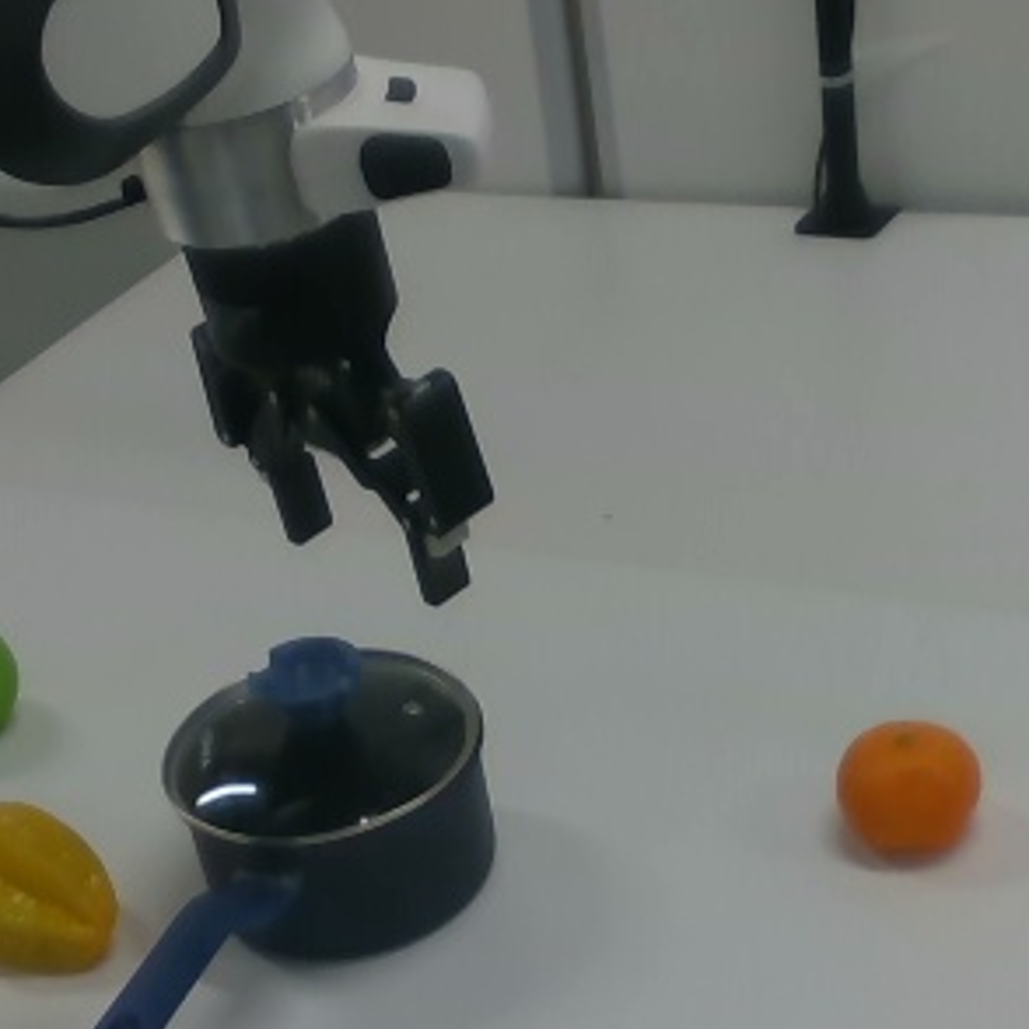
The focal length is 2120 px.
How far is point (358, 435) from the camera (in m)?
0.834
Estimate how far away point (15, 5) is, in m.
0.646
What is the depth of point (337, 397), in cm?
82.7
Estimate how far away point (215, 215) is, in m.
0.765
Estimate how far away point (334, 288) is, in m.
0.794
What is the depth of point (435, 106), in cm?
76.5
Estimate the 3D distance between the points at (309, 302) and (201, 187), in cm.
6.0
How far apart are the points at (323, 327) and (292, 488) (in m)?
0.128
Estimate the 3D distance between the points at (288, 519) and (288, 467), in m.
0.023
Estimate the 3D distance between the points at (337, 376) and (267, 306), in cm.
4.3
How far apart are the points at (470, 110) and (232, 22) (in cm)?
9.9
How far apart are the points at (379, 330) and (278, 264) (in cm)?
5.2
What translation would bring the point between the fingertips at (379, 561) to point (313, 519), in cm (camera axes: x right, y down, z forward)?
-3.1, -2.0, 2.5
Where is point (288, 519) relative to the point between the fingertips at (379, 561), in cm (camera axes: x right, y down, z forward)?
-4.0, -1.9, 1.6
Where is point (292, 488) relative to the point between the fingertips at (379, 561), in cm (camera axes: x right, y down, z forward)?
-3.8, -3.2, 1.2
